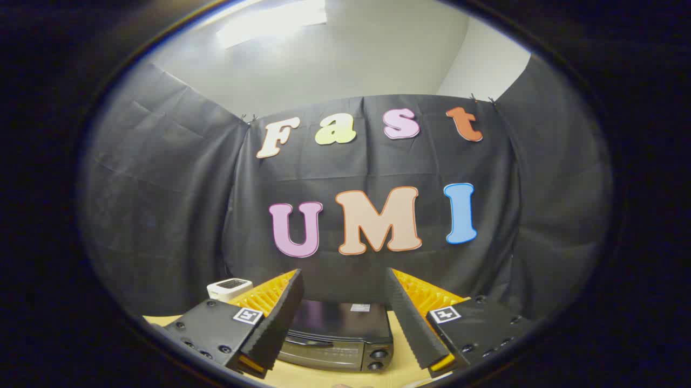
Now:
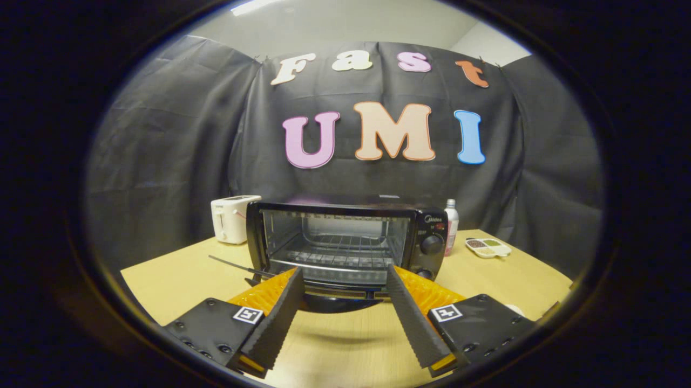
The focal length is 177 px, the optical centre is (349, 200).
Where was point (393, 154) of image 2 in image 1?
[377, 248]
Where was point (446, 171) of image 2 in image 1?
[434, 254]
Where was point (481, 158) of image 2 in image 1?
[473, 234]
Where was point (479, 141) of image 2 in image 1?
[471, 215]
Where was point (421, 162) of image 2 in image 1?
[407, 251]
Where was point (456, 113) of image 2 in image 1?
[446, 189]
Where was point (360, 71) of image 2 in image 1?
[344, 146]
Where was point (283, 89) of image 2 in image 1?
[268, 165]
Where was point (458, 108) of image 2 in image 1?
[448, 182]
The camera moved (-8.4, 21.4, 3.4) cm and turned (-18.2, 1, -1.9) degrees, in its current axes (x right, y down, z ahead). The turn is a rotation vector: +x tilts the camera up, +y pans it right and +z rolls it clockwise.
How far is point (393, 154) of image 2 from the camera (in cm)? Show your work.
In image 1: (377, 248)
Lens distortion: too large to triangulate
Estimated depth: about 71.9 cm
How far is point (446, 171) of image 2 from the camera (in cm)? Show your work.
In image 1: (434, 254)
Lens distortion: too large to triangulate
Estimated depth: about 70.2 cm
